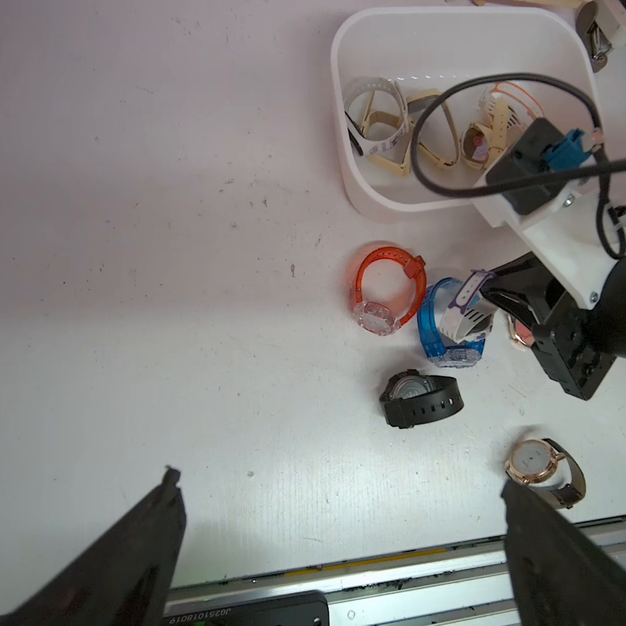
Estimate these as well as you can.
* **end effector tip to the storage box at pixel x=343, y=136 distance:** 250 millimetres
